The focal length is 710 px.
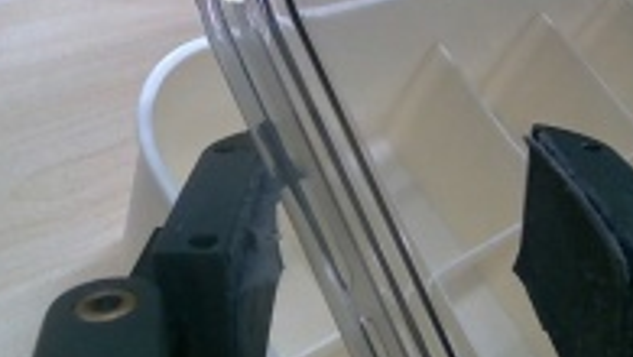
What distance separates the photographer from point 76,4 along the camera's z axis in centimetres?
24.6

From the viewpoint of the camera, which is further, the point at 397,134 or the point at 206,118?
the point at 397,134

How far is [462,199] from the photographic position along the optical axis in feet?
0.779

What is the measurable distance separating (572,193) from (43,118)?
17.9cm

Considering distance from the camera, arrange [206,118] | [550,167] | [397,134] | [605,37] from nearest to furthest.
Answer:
[550,167]
[206,118]
[397,134]
[605,37]

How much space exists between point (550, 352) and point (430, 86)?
3.85 inches

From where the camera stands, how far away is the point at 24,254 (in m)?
0.198

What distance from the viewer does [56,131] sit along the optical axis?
0.721 ft

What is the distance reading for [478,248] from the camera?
234 millimetres

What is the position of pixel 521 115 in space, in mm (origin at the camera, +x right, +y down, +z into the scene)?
(79, -25, 270)

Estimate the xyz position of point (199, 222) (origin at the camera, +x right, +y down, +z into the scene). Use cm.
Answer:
(-1.3, 0.5, 8.0)

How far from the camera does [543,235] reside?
0.312ft

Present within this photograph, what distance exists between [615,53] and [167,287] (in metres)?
0.263

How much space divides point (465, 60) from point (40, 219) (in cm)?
14.9

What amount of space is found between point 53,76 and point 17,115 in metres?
0.019

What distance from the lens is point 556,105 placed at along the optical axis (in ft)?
0.857

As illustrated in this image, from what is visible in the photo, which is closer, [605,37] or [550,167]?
[550,167]

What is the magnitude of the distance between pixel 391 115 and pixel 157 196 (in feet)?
0.408

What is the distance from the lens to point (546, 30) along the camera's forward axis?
0.845 ft

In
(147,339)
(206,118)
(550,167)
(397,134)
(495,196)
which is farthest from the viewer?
(397,134)

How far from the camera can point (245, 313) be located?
80 millimetres

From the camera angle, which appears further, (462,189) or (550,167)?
(462,189)

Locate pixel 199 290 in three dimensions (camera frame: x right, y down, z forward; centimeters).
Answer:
(-1.2, 1.2, 7.5)
